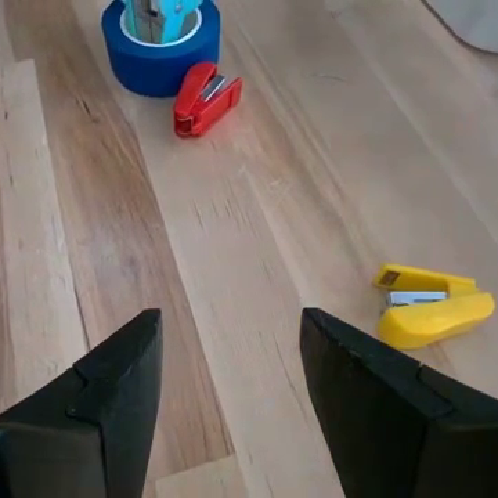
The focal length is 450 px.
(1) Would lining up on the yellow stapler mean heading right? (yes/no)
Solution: Yes.
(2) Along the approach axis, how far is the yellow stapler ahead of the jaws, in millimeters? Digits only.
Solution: 47
